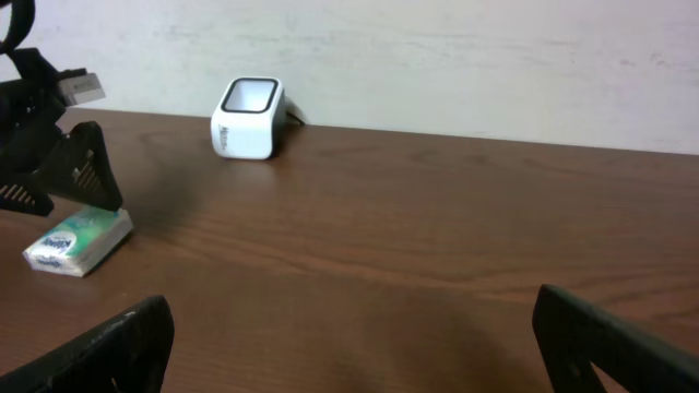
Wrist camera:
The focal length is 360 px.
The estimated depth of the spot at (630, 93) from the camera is 503 millimetres.
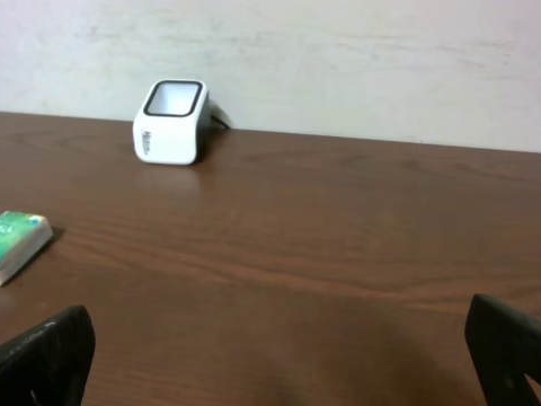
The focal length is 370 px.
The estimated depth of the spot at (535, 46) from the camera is 474 millimetres.
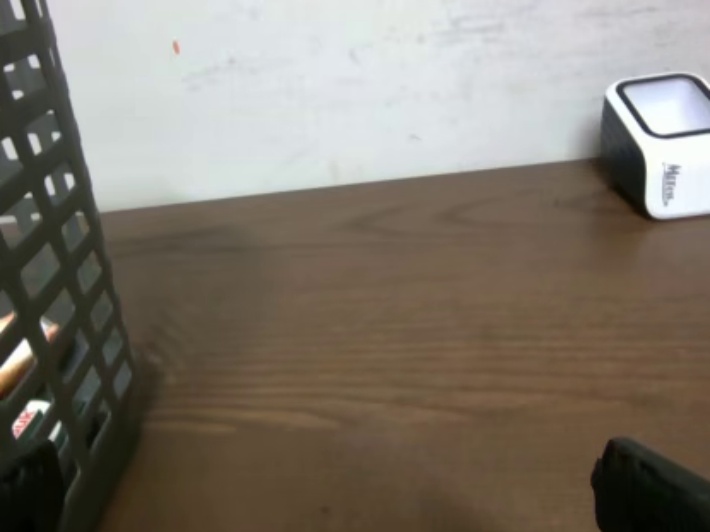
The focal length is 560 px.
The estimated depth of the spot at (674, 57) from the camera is 540 millimetres.
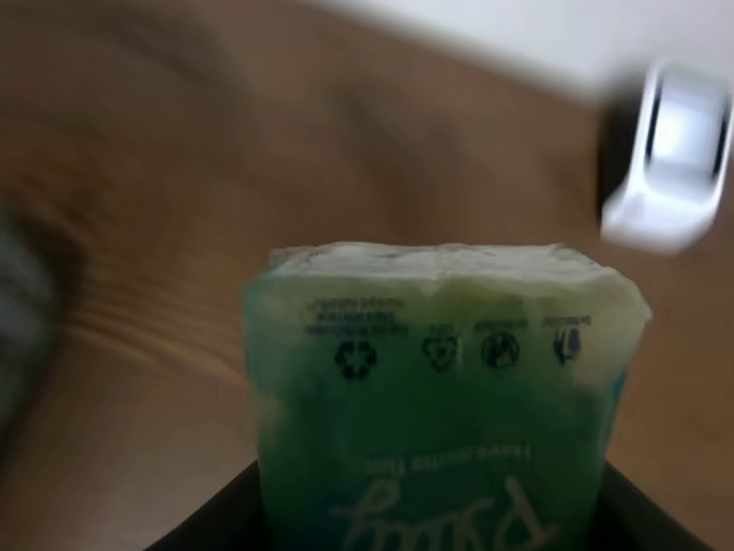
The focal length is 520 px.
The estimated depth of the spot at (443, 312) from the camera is 62 millimetres.
